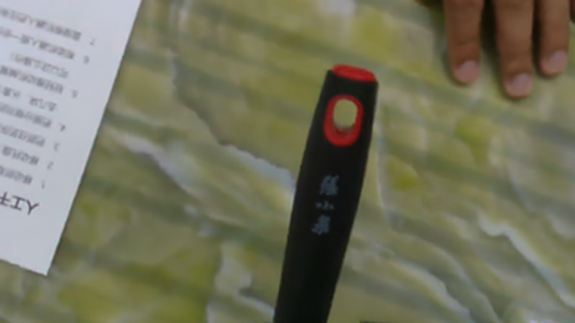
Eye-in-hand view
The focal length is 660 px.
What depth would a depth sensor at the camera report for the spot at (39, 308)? approx. 40.2 cm
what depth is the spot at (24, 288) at approx. 40.3 cm
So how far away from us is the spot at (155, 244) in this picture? approx. 39.8 cm
